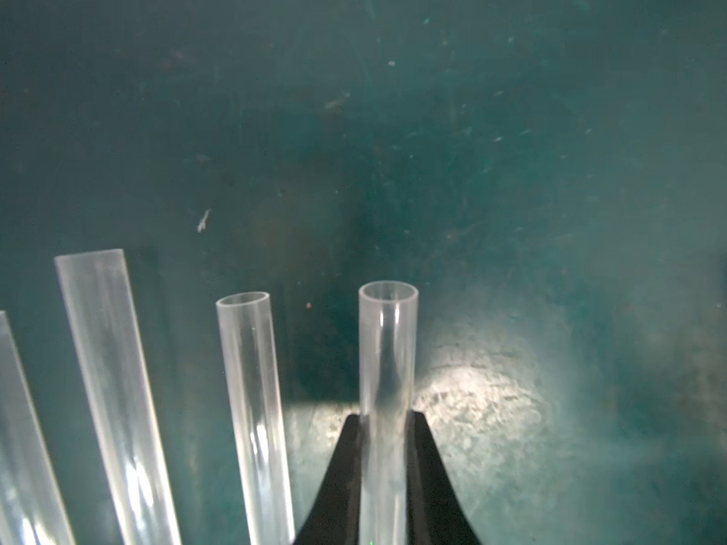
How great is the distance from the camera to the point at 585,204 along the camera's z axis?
93mm

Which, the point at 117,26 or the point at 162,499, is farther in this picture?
the point at 162,499

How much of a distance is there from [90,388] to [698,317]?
0.672 ft

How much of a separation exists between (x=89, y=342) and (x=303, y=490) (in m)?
0.084

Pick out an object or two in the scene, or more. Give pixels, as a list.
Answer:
- tube (388, 339)

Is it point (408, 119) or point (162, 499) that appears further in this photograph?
point (162, 499)

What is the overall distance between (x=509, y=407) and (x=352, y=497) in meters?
0.069

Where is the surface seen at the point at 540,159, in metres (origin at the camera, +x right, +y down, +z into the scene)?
(0.056, -0.033, 0.091)

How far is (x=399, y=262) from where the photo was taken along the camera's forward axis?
3.88 inches

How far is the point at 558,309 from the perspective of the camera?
3.89 inches

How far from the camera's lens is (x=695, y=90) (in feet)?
0.282

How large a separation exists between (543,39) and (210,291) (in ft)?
0.412

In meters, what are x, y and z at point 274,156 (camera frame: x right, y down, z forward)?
(-0.027, -0.033, 0.095)

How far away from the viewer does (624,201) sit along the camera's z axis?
0.302ft

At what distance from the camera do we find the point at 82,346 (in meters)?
0.104

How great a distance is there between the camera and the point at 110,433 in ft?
0.353

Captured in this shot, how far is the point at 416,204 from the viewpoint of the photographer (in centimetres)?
9.5
